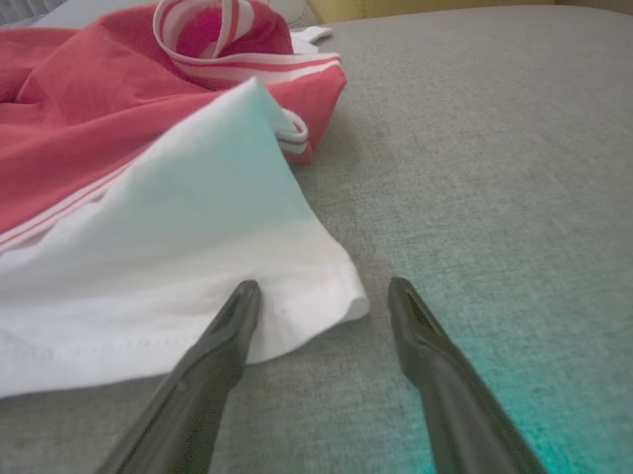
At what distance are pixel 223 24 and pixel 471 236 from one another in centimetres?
14.3

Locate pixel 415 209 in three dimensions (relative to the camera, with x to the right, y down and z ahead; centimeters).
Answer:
(3.6, -1.0, 11.9)

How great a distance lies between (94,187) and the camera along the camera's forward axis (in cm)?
11.3

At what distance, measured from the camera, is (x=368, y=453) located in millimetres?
73

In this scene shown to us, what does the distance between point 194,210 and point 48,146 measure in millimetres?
65

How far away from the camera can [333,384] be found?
0.084m

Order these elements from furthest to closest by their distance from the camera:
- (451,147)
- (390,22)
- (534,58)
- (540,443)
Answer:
(390,22)
(534,58)
(451,147)
(540,443)

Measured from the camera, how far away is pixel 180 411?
0.062 meters

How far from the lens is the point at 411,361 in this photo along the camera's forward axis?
0.079 m

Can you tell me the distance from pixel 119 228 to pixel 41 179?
49mm

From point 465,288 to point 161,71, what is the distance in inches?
6.10

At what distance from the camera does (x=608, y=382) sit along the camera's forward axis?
78 millimetres

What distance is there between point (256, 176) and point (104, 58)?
0.338ft

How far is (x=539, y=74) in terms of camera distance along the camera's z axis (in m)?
0.183

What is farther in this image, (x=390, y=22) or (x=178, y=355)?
(x=390, y=22)

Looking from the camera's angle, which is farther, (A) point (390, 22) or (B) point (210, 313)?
(A) point (390, 22)

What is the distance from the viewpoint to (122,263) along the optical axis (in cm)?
10.2

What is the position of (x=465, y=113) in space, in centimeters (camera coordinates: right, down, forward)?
(7.1, -5.9, 15.8)

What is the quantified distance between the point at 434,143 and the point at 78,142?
5.51 inches

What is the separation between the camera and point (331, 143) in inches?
5.89

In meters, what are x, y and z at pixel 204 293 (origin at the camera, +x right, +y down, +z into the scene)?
(-0.035, 0.018, 0.100)

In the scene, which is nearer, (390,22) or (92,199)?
(92,199)

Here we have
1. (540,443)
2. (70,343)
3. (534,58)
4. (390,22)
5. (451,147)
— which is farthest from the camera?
(390,22)
